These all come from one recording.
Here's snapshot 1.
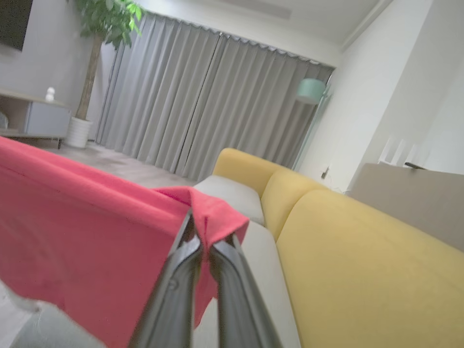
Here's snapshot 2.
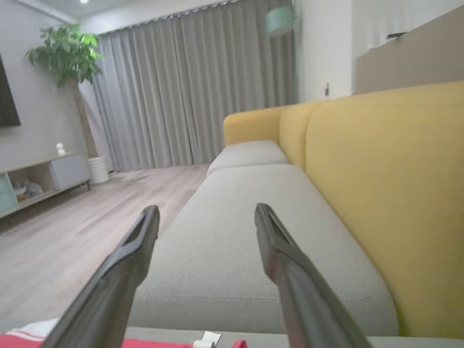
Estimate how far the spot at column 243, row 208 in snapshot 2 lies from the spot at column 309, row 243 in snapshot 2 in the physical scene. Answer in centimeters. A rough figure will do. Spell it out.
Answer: Twenty-seven centimetres
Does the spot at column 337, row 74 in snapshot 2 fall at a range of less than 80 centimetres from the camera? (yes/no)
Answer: No
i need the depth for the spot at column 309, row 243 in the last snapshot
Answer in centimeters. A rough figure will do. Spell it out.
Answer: Fifty-eight centimetres
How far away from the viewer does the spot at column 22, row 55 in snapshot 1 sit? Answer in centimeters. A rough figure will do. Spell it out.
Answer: Two hundred nine centimetres
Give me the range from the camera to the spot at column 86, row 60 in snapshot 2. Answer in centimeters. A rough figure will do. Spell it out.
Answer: Two hundred sixty-eight centimetres
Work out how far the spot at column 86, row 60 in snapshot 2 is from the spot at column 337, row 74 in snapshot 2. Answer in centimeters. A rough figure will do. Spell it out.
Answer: Two hundred sixty-seven centimetres
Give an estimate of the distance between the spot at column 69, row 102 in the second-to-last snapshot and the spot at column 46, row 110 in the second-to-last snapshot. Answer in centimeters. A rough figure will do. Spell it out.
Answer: Seventy-nine centimetres
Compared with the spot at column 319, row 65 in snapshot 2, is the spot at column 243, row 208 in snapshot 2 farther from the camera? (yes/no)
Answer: No
